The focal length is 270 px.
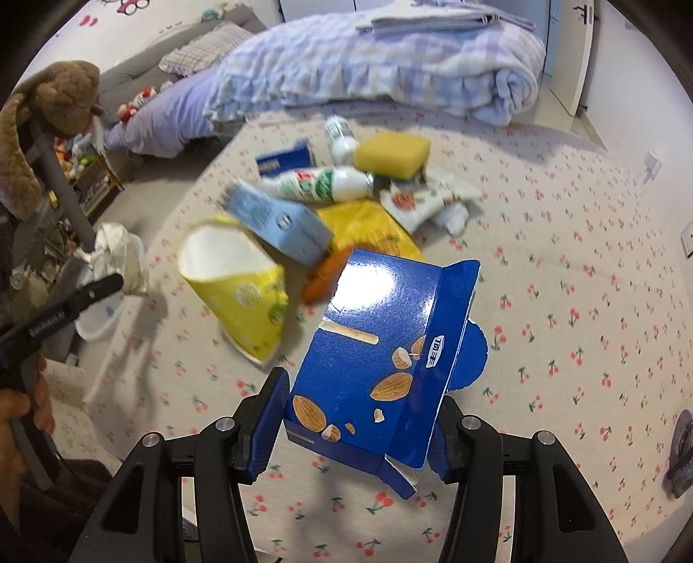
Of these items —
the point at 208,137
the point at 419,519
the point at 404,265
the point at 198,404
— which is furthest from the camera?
the point at 208,137

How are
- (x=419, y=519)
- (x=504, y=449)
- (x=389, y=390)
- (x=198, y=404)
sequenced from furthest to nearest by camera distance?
(x=198, y=404), (x=419, y=519), (x=389, y=390), (x=504, y=449)

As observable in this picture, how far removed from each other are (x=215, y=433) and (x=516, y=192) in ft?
1.17

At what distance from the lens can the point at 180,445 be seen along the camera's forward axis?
0.07 metres

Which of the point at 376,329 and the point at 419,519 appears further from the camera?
the point at 419,519

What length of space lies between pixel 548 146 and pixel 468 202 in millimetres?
263

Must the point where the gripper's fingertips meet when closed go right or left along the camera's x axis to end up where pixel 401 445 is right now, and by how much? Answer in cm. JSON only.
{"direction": "right", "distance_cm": 1.7}

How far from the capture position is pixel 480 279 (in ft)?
0.71

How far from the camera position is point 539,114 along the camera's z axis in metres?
0.27

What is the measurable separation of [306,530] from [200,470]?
0.15 metres

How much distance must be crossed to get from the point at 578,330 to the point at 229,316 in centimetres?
30.5

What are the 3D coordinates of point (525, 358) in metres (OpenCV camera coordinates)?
(0.144, 0.043, 0.180)

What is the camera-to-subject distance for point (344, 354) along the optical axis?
0.348 ft

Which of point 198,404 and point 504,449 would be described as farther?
point 198,404

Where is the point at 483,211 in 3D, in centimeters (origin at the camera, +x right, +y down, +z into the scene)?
(14.5, -10.1, 24.9)

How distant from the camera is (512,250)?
0.22 m

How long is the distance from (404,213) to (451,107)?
9.61 inches

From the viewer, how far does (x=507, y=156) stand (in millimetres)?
289

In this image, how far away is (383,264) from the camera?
12.1cm

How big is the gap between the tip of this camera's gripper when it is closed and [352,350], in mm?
29

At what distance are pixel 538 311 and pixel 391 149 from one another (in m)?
0.22

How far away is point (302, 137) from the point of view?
1.184 feet

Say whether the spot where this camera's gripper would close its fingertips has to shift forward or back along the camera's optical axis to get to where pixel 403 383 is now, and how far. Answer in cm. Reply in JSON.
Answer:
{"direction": "back", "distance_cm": 3.4}

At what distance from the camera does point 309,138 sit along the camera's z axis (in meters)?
0.35

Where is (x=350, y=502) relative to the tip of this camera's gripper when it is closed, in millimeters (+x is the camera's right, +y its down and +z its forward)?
(0, 103, 23)

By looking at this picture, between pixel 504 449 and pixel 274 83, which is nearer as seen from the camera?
pixel 504 449

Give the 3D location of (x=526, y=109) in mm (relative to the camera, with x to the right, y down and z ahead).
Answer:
(302, -332, 284)
